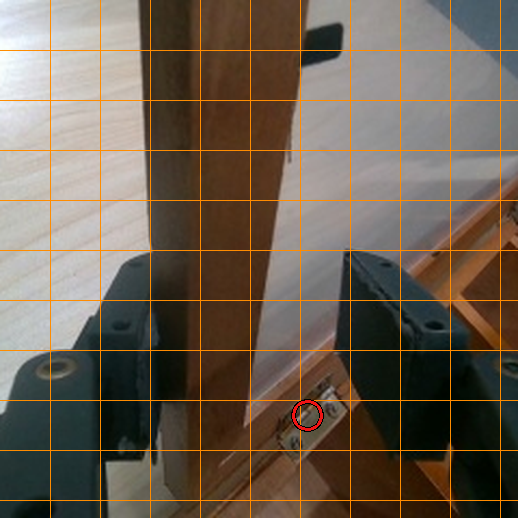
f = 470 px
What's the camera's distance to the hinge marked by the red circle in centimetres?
About 11.5 cm.
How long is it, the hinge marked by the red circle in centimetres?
It comes to about 2.1 cm.
